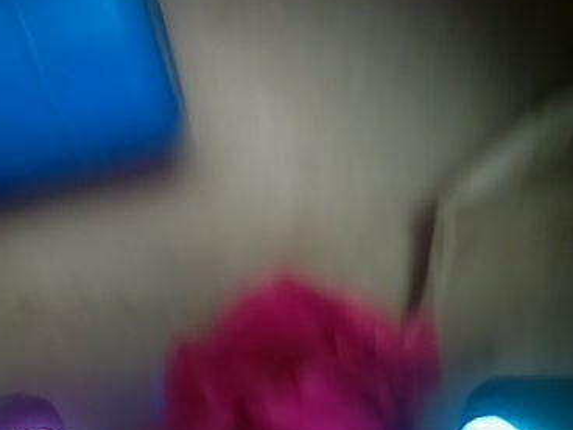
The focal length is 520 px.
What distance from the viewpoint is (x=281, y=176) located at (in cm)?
10.7

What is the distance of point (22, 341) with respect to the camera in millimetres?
98

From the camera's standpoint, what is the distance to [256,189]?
0.348 feet

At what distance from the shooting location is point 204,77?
103 mm

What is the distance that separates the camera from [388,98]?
111 millimetres

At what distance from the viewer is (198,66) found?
103 millimetres
